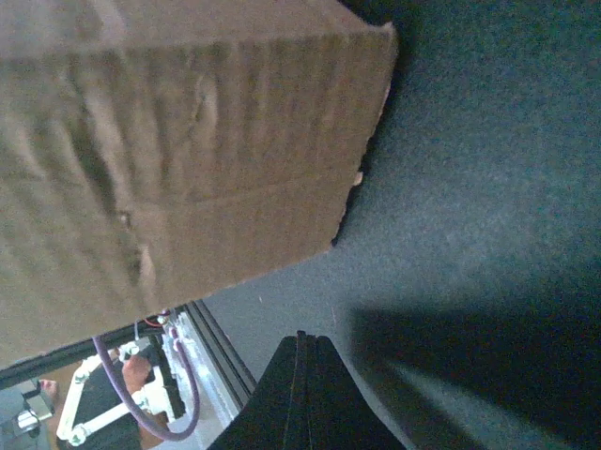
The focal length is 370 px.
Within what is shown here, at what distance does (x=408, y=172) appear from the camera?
6.3cm

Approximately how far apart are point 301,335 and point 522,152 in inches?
2.48

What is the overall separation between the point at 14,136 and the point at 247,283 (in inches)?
5.11

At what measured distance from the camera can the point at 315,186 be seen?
67mm

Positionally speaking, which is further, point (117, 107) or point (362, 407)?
point (362, 407)

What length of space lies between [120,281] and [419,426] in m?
0.068

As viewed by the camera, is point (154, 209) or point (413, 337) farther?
point (413, 337)

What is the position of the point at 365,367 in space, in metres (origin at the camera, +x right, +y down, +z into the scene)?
(0.018, 0.036, 0.094)

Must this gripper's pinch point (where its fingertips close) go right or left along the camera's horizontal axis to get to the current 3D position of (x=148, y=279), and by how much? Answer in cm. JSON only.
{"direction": "left", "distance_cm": 2.9}

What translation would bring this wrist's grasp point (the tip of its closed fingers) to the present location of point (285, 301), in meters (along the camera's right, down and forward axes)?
(-0.007, -0.007, 0.034)

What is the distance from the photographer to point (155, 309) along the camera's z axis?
0.236ft

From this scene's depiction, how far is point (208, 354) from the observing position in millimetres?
84

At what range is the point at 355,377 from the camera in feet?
0.330

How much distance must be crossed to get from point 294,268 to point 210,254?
0.051 meters

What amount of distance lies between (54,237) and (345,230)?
0.185 ft

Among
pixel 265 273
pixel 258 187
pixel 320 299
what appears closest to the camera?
pixel 258 187

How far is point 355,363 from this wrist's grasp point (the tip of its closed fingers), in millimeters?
14

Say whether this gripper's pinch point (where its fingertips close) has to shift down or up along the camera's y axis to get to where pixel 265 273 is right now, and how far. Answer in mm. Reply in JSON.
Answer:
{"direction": "up", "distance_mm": 23}

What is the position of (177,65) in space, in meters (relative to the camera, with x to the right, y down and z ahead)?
(-0.014, -0.018, 0.041)

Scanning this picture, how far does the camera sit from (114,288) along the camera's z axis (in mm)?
61

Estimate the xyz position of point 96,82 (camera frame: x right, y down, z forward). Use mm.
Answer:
(-21, -15, 39)

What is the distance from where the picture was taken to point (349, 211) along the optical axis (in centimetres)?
8.1

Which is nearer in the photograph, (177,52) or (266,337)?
(177,52)

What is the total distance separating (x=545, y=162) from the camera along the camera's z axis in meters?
0.043

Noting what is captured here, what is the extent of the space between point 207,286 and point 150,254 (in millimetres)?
18

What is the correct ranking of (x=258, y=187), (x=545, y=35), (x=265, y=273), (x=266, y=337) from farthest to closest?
(x=266, y=337), (x=265, y=273), (x=258, y=187), (x=545, y=35)

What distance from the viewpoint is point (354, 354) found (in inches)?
3.82
